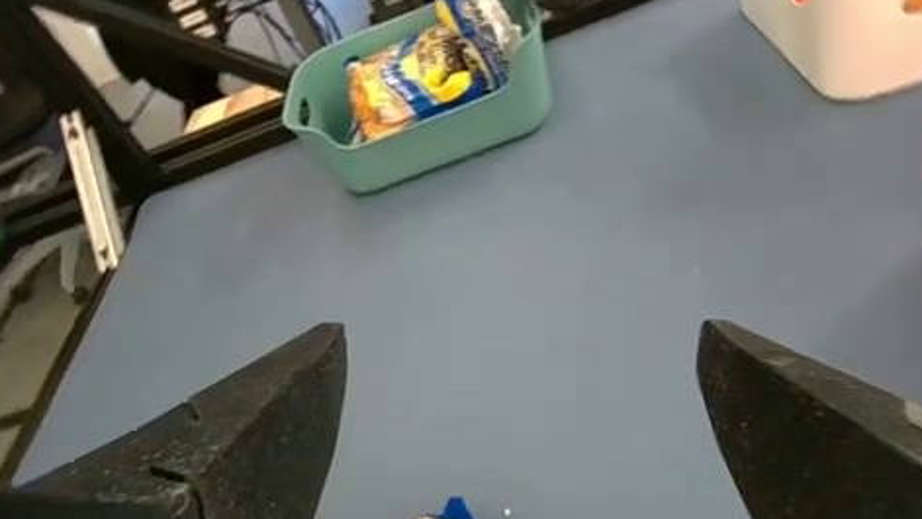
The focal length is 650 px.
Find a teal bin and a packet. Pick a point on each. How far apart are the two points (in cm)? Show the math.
Teal bin: at (496, 120), depth ≈ 47.6 cm
Packet: at (423, 77), depth ≈ 47.3 cm
Offset in the image plane ≈ 6.2 cm
Depth offset = 47.6 − 47.3 = 0.3 cm
Total distance = √(offset in the image plane² + depth offset²) = √(6.2² + 0.3²) = 6.2 cm
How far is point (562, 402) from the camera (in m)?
0.318
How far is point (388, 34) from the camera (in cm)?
53.5
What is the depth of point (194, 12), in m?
1.613
